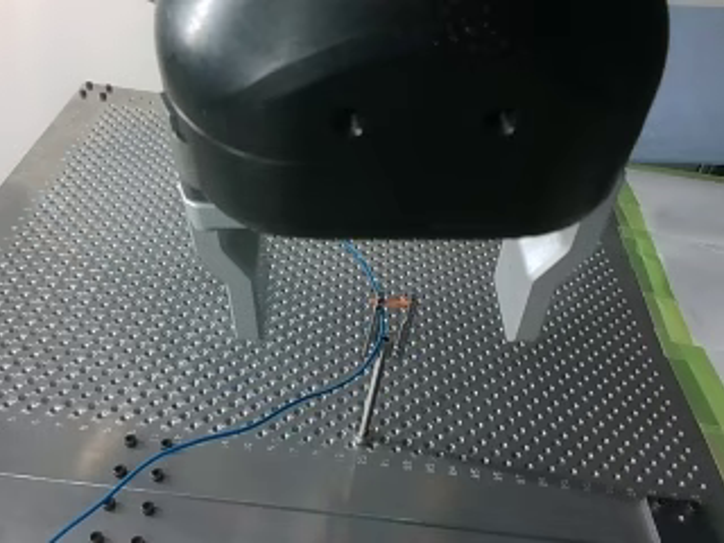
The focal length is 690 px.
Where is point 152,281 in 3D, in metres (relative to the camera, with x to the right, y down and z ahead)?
(-0.226, 0.011, 0.735)

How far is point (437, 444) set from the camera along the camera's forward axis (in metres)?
0.620

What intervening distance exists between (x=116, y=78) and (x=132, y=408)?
1148mm

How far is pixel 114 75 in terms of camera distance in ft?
5.046

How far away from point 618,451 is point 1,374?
22.40 inches

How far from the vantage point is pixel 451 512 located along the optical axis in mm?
566

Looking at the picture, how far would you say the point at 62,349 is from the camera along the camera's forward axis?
64.0cm

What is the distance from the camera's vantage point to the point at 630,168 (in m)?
1.134

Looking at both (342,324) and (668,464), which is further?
(342,324)

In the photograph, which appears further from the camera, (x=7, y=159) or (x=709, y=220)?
(x=7, y=159)

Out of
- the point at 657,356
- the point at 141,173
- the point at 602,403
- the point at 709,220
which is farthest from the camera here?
the point at 709,220

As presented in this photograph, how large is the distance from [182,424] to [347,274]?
0.279 m

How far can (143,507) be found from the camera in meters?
0.524

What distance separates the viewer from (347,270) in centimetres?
80.4

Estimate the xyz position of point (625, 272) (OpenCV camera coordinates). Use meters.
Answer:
(0.332, 0.002, 0.885)

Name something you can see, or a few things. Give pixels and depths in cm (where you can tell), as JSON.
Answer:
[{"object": "post", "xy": [369, 392]}, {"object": "table", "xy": [50, 295], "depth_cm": 69.4}, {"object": "blue cable", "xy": [279, 410]}, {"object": "clip", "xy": [394, 302]}]

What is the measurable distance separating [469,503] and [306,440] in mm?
148

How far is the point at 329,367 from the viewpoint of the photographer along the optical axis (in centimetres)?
67.4
